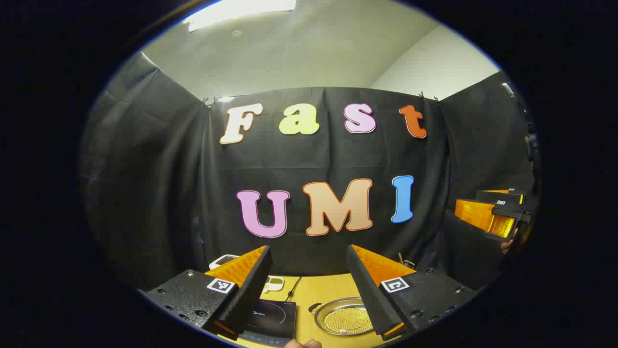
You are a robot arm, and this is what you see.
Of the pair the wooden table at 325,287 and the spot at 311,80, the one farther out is the spot at 311,80.
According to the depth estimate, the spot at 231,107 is 98.6 centimeters from the camera.
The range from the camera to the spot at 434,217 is 69.0 centimeters.
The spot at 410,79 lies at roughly 94.7 centimeters from the camera.
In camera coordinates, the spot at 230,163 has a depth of 83.7 centimeters.
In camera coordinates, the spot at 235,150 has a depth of 85.4 centimeters.
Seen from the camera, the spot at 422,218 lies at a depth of 70.1 centimeters.
